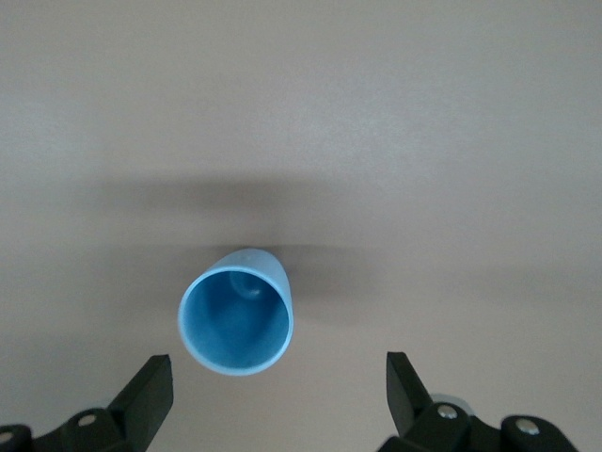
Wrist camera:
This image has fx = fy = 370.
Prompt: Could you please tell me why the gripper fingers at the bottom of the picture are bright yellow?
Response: The gripper fingers are actually black, not bright yellow.

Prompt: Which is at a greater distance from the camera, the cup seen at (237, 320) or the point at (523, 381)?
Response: point at (523, 381)

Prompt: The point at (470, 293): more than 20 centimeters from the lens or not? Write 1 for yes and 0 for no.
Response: 1

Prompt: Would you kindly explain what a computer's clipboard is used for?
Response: A clipboard temporarily holds copied or cut data so that it can be pasted somewhere else.

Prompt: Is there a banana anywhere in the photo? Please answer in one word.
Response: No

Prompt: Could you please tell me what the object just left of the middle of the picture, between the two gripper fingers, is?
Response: It is a light blue cup.

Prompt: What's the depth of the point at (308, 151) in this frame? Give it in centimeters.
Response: 32.6

